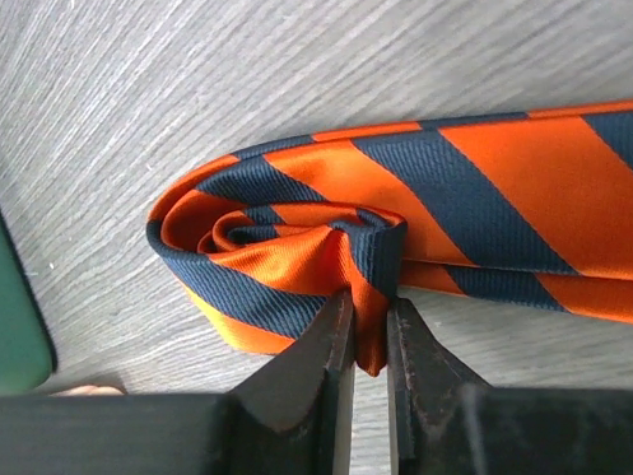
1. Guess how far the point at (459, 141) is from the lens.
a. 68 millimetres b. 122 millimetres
b
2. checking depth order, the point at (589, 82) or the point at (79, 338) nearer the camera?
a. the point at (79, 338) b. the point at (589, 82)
b
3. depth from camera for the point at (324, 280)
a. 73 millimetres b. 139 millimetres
b
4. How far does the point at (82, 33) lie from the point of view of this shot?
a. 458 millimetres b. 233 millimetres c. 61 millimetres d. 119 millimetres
b
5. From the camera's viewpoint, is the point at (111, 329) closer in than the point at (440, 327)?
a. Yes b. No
b
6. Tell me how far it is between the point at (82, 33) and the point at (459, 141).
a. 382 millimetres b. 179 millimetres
b
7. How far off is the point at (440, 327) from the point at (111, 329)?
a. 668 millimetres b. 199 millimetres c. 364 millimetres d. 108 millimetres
b
